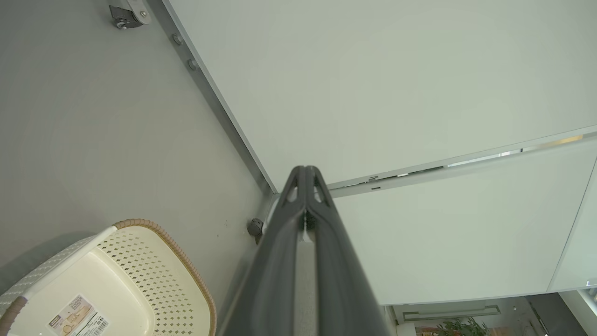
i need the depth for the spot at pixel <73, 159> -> 430 millimetres
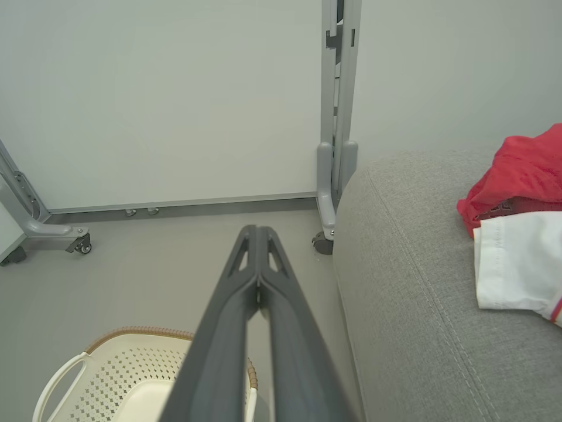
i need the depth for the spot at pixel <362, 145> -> 840 millimetres
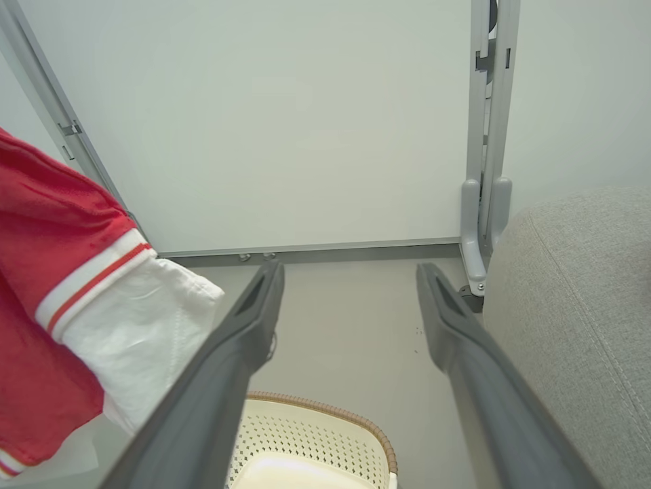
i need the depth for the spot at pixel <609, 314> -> 280 millimetres
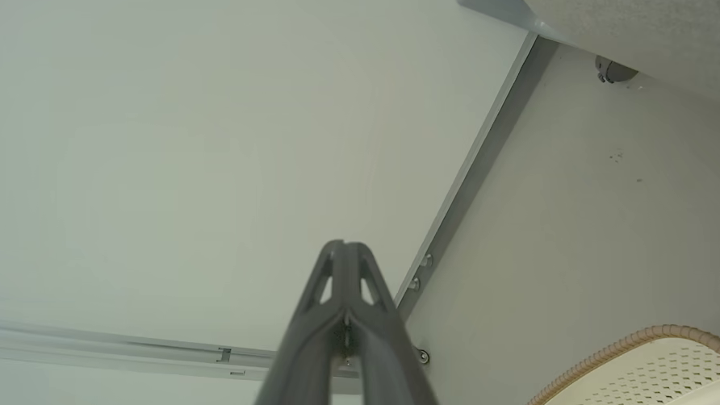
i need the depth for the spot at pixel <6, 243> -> 825 millimetres
